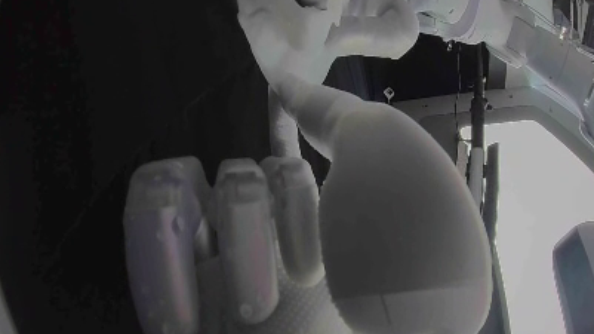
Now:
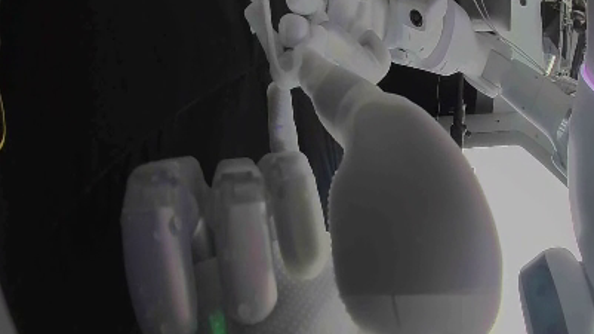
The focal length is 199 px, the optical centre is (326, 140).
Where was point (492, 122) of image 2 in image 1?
[506, 98]
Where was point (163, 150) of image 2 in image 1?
[173, 148]
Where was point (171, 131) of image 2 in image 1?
[180, 127]
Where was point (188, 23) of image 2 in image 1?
[192, 13]
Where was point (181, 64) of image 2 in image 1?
[187, 57]
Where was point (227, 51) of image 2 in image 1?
[234, 39]
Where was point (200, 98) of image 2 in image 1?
[209, 90]
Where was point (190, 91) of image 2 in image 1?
[198, 84]
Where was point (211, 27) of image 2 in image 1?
[215, 16]
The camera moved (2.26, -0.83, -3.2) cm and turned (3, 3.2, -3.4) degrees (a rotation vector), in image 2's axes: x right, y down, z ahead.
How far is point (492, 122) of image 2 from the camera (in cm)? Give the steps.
In image 1: (506, 98)
Lens distortion: too large to triangulate
Depth by eye: about 268.7 cm
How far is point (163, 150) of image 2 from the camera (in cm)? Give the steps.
In image 1: (173, 148)
Lens distortion: too large to triangulate
Depth by eye: about 45.5 cm
